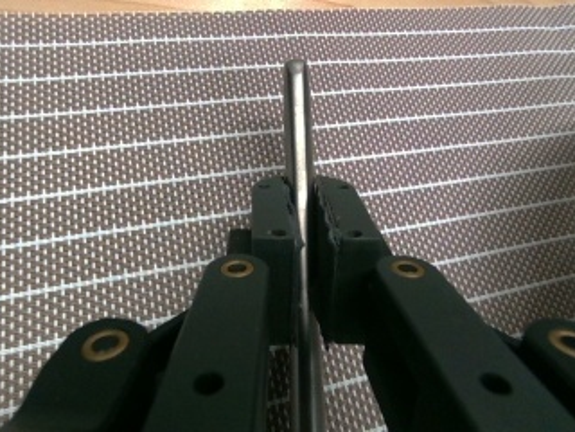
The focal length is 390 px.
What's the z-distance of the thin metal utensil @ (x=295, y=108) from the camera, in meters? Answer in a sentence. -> The thin metal utensil @ (x=295, y=108) sits about 0.100 m away.
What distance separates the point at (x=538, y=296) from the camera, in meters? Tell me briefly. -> Estimated at 0.125 m.
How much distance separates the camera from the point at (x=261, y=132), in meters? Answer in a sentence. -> That's 0.125 m.
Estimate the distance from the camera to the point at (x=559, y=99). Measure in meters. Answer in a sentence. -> I'd say 0.158 m.
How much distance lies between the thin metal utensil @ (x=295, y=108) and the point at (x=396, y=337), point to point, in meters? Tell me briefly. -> Roughly 0.061 m in a straight line.
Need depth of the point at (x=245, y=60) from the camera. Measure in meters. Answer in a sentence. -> I'd estimate 0.133 m.
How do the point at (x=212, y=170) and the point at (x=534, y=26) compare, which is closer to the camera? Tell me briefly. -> The point at (x=212, y=170), by the look of it.
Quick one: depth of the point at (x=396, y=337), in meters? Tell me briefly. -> Somewhere near 0.066 m.
